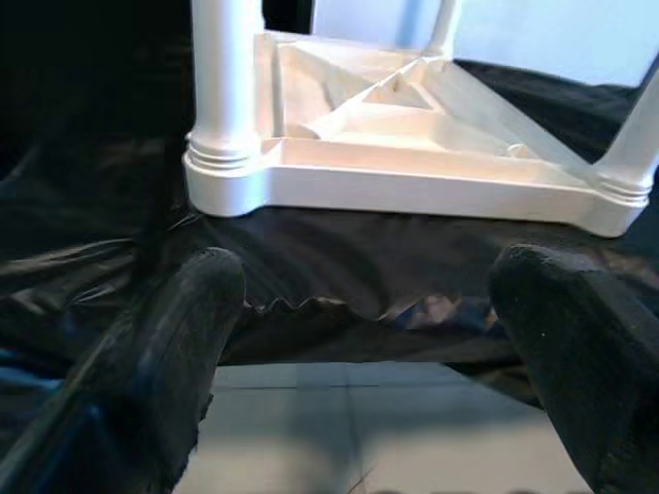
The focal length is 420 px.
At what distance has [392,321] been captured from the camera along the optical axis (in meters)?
0.255

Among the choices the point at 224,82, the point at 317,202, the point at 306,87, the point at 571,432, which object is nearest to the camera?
the point at 571,432

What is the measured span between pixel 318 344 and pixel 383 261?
0.076 meters

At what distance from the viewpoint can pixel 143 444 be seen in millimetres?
61

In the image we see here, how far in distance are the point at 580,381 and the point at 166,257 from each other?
231 mm

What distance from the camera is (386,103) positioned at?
511mm

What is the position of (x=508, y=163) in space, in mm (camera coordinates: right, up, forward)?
(162, 77, 392)

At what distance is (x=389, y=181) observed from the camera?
1.073ft

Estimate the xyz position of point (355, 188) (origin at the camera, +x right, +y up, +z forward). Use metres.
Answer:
(0.016, 0.043, 0.325)

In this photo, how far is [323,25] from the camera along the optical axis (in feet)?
2.695

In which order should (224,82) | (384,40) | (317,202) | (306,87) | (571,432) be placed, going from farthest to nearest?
(384,40) → (306,87) → (317,202) → (224,82) → (571,432)

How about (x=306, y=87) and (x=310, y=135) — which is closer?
(x=310, y=135)

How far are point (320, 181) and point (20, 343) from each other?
0.684 ft

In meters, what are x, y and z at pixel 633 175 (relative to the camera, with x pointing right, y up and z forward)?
(0.249, 0.058, 0.348)

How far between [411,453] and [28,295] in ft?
2.857

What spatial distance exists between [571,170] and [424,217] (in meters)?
0.163

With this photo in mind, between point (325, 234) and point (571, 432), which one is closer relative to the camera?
point (571, 432)

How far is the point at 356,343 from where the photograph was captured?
0.836 feet

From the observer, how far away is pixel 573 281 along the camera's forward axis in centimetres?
7.5

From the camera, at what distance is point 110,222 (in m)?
0.268

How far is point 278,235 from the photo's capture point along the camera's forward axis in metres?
0.294

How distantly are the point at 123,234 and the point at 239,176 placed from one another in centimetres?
8.1

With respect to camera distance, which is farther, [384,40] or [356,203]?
[384,40]
